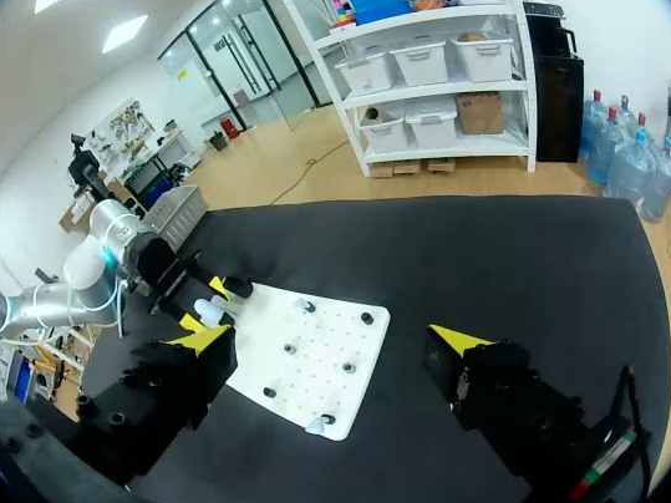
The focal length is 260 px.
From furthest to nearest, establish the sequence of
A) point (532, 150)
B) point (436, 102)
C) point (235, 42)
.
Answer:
1. point (235, 42)
2. point (436, 102)
3. point (532, 150)

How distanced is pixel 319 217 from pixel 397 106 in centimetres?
132.8

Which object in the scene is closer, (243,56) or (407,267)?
(407,267)

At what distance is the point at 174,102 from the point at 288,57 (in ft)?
7.644

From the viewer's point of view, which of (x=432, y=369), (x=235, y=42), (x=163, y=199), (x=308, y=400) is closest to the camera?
(x=432, y=369)

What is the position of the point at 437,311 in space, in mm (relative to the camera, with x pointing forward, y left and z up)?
(270, -112, -67)

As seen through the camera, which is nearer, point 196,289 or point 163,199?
point 196,289

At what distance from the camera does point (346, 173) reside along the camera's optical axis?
6.358 feet

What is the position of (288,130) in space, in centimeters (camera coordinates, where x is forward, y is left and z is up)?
(312.6, 62.1, 156.8)

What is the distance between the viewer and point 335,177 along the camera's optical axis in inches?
77.44

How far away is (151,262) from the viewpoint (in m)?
0.320

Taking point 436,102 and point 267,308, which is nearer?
point 267,308

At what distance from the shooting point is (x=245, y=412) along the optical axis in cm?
27.2

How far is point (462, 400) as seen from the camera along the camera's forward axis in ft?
0.222

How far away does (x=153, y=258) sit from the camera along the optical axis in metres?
0.321

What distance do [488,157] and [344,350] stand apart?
170.1 cm

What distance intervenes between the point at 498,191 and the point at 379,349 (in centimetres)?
139.9

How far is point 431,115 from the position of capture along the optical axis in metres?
1.270

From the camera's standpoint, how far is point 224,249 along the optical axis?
51.5 cm

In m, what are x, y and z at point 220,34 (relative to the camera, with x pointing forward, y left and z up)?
(2.535, 1.677, 3.084)

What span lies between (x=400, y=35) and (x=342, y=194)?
47.04 inches

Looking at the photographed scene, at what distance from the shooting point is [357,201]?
17.58 inches

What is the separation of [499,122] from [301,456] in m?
1.752
